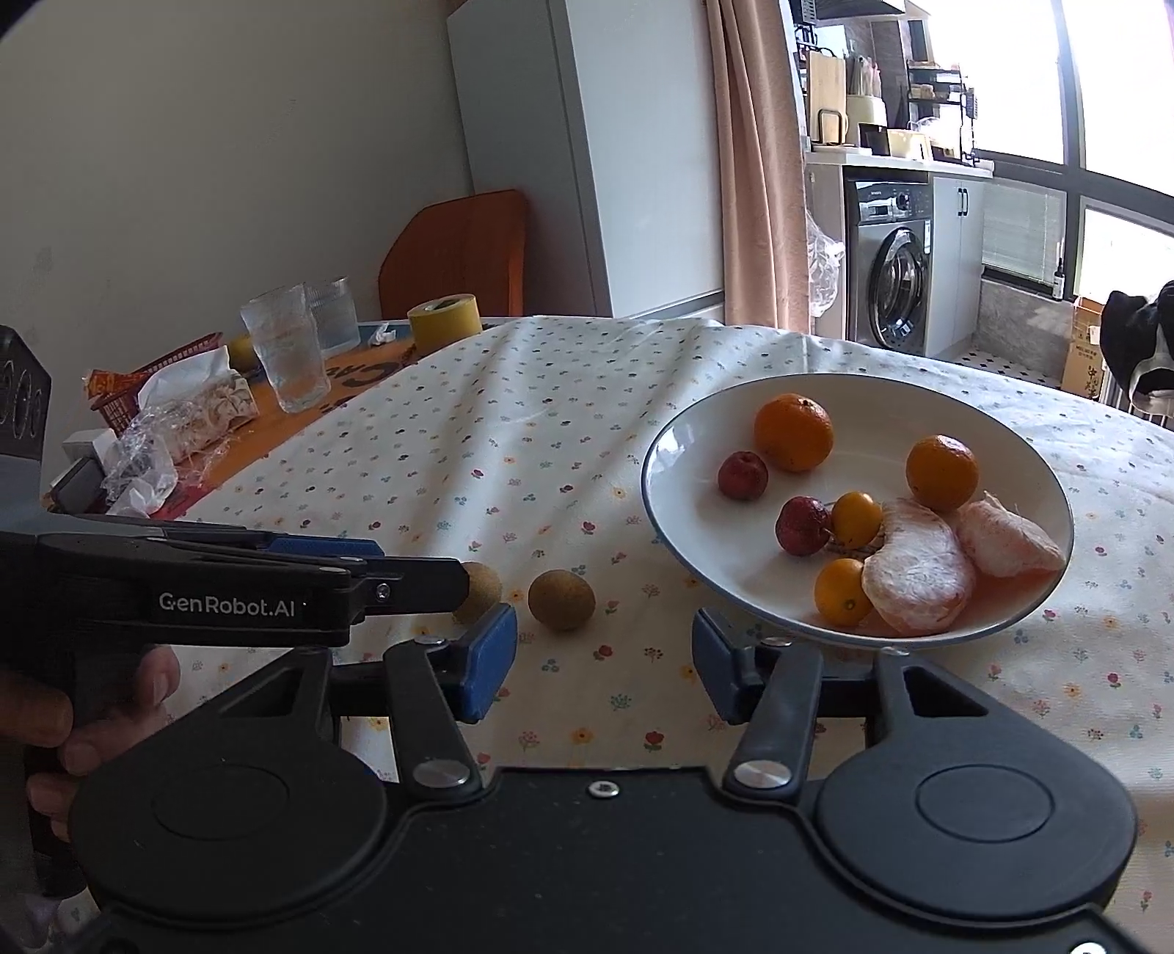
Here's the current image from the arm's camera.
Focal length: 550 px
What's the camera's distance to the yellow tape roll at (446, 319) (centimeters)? Somewhere near 56.3 centimeters.
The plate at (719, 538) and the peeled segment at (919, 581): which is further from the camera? The plate lies farther out.
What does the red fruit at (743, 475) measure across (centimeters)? The red fruit at (743, 475): about 2.6 centimeters.
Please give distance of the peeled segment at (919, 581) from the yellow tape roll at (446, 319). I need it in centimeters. The distance is about 52.9 centimeters.
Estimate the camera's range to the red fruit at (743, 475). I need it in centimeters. Looks like 26.8 centimeters.
